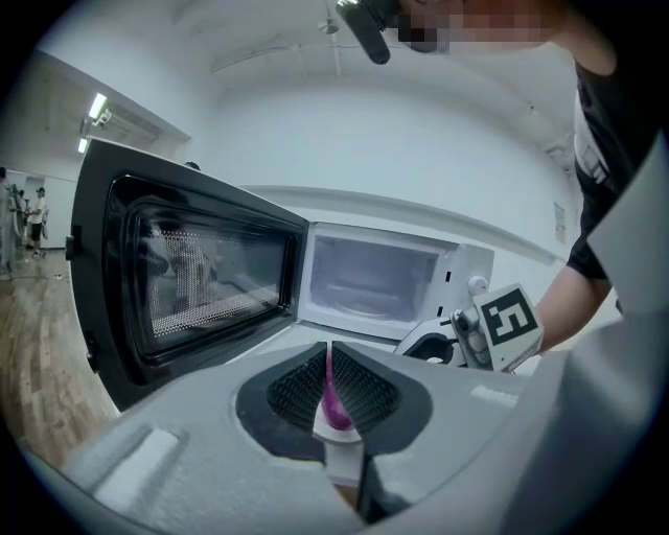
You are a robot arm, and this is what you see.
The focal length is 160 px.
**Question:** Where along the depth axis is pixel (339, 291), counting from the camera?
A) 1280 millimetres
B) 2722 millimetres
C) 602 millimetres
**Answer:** C) 602 millimetres

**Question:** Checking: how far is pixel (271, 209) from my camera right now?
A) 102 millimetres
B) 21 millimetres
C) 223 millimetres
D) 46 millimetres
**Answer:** C) 223 millimetres

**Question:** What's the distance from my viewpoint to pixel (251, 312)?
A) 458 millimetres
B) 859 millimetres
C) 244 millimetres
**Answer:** C) 244 millimetres

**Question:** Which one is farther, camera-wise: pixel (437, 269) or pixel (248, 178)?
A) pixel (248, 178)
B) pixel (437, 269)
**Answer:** A) pixel (248, 178)

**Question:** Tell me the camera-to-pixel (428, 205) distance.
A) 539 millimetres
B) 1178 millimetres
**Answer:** B) 1178 millimetres

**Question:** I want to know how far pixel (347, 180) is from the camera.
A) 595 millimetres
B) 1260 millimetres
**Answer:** B) 1260 millimetres

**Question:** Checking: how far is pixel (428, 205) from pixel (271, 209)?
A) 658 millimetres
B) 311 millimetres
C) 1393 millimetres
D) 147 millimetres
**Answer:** C) 1393 millimetres

